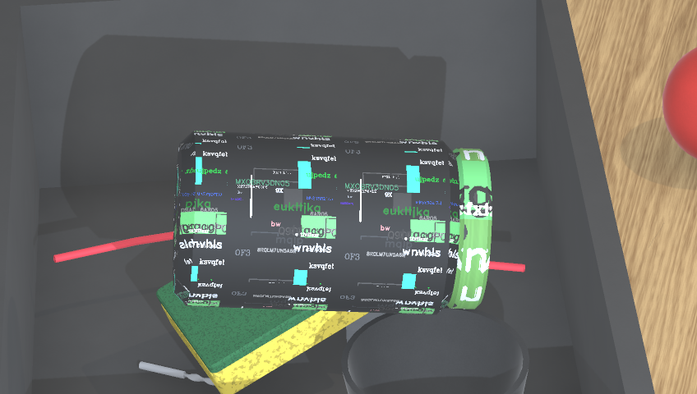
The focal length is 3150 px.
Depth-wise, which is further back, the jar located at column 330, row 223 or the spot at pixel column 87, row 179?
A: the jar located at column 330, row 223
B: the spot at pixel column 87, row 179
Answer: B
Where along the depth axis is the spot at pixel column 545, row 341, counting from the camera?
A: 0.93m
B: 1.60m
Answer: B
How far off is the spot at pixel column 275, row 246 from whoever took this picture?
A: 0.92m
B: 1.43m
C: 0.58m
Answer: B
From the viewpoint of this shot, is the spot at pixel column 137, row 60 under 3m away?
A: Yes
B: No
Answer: A
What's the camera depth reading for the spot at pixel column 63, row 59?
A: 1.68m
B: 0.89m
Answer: A
